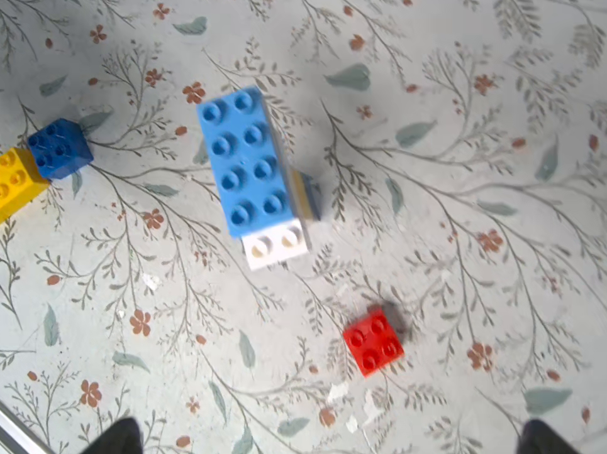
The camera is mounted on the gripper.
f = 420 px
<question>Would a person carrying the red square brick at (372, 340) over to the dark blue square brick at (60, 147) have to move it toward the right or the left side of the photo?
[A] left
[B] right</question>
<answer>[A] left</answer>
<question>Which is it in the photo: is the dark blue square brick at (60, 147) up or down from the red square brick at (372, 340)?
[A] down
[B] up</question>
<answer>[B] up</answer>
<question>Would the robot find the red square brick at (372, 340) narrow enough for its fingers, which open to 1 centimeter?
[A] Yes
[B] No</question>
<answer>[B] No</answer>
